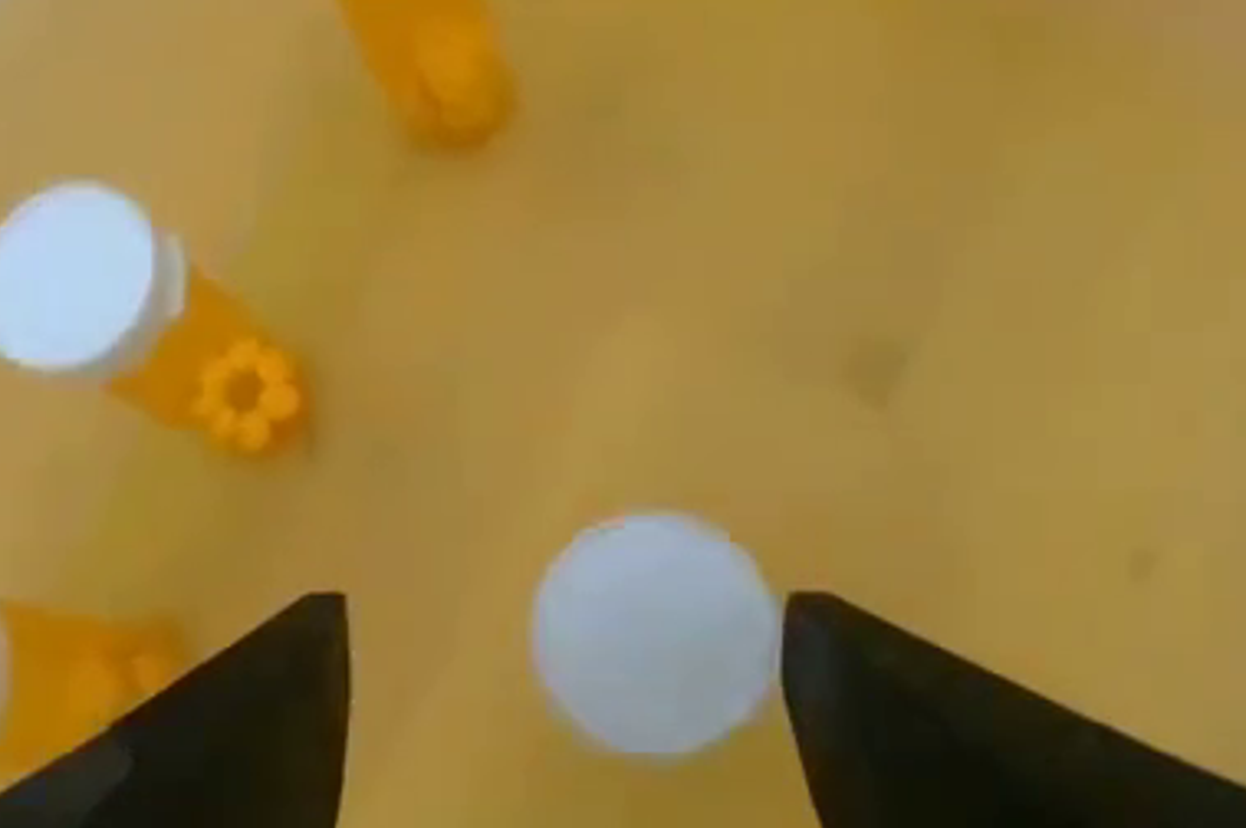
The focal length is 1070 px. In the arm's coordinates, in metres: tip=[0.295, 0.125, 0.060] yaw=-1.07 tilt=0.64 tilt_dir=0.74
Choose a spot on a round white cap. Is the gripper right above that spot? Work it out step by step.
Round white cap: pixel (652, 602)
Where the gripper would land: (578, 649)
Gap right in the picture ≈ 0.008 m
Gap up in the picture ≈ 0.005 m
Picture right, in the arm's axes = (cos(yaw), sin(yaw)) = (cos(-1.07), sin(-1.07)) = (0.480, -0.877)
Picture up, in the arm's axes = (-sin(yaw), cos(yaw)) = (0.877, 0.480)
Move = gap right × picture right + gap up × picture up = 0.008 × (0.480, -0.877) + 0.005 × (0.877, 0.480) = (0.008, -0.005) m
New position = tip + move = (0.295, 0.125) + (0.008, -0.005) = (0.303, 0.120) m
Distance to move = √(0.008² + (-0.005)²) = 0.009 m
Lined up (within 0.02 m)? 0.009 < 0.02, so yes
